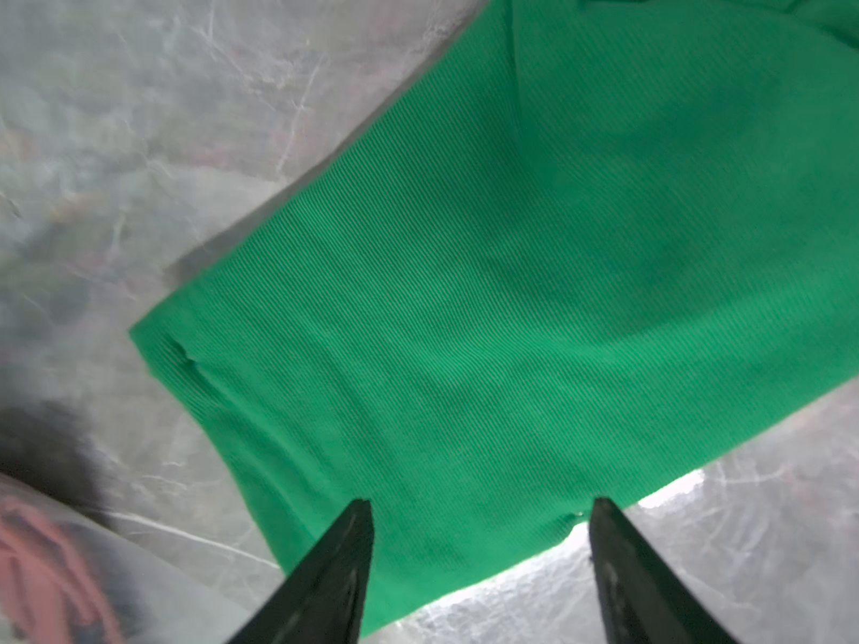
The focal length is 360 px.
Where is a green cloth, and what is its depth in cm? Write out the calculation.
Pixel: (645, 222)
Opposite edges: (458, 41), (708, 461)
Size in pixels = √((708 - 458)² + (461 - 41)²) = 489 px
Real size ≈ 18.4 cm
Distance = focal length × real size / size in pixels = 360 × 18.4 / 489 = 13.5 cm
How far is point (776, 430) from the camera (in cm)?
14.4
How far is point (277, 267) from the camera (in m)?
0.16
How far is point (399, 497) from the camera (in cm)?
16.6
